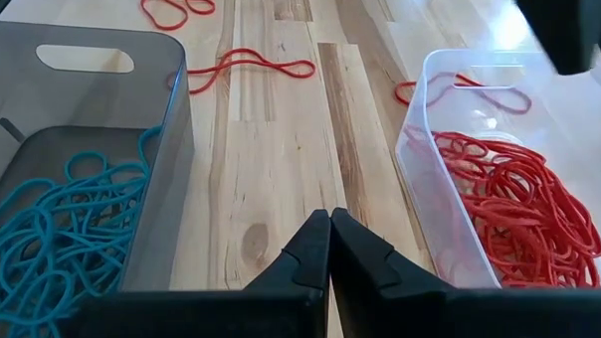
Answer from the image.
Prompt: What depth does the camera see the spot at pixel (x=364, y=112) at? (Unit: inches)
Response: 11.3 inches

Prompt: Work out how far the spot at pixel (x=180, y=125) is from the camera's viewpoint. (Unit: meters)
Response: 0.188 meters

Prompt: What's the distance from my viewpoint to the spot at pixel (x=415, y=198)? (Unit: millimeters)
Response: 238 millimeters

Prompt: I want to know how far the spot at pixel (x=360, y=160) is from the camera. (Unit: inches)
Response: 10.1 inches

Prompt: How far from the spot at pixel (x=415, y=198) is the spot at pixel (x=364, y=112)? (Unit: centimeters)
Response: 9.2 centimeters

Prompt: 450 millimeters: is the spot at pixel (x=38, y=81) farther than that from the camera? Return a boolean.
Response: false

